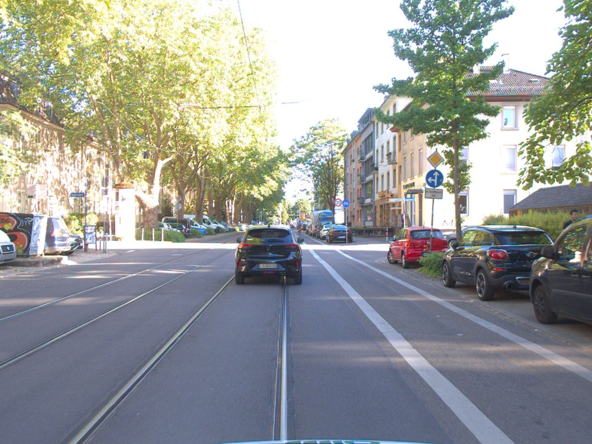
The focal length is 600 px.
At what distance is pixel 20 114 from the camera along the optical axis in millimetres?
49197

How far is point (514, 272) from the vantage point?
1234 centimetres

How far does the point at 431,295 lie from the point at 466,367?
702cm

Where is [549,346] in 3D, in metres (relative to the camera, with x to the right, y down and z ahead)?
(3.42, 1.60, 8.05)

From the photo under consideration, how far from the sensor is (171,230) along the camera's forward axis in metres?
51.6

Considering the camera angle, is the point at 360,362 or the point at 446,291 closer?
the point at 360,362

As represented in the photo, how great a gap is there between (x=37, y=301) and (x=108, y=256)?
17605 mm

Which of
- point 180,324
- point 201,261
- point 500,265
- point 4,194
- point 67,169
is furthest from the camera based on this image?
point 67,169

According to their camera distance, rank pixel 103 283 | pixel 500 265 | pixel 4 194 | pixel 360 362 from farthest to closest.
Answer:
pixel 4 194
pixel 103 283
pixel 500 265
pixel 360 362

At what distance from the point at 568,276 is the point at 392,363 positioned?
406cm

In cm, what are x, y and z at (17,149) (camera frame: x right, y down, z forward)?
(-2321, -578, 4999)

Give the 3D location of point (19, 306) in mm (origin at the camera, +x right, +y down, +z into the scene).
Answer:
(-5303, 1544, 11491)

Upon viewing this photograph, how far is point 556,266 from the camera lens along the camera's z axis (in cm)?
941

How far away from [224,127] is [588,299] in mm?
39660

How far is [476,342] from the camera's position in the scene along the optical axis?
811cm

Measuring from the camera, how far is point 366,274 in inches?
758

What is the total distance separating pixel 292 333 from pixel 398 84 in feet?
41.6

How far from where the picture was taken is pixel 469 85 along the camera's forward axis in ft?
59.6

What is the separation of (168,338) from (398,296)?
6538 millimetres

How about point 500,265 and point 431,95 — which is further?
point 431,95

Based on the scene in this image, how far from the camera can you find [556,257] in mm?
9403

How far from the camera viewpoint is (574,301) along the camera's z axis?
29.3 ft

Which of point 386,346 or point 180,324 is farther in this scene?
point 180,324
